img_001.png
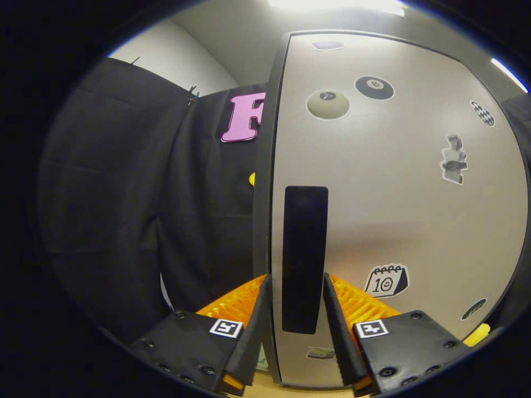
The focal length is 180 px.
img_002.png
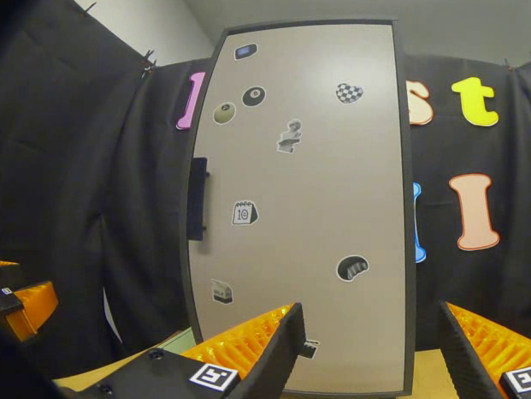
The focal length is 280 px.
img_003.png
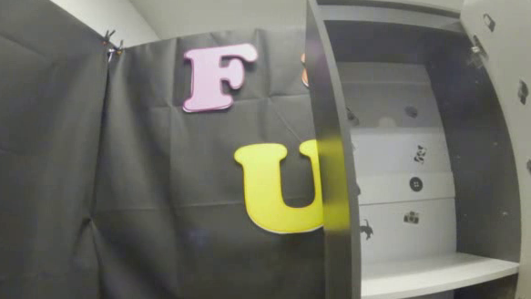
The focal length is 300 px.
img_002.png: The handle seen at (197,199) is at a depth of 44.8 centimeters.
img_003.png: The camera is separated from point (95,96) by 105.2 centimeters.
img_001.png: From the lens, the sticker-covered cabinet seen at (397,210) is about 12.2 centimeters away.
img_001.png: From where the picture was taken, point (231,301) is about 9.9 centimeters away.
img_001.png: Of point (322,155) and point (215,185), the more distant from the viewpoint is point (215,185).
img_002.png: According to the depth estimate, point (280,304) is 40.0 centimeters from the camera.
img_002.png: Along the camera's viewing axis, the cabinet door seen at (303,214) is 40.1 centimeters out.
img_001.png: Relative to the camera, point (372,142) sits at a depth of 13.5 centimeters.
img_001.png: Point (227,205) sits 74.0 centimeters from the camera.
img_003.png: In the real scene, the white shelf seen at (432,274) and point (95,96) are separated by 130.6 centimeters, point to point.
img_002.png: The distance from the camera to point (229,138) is 46.1 centimeters.
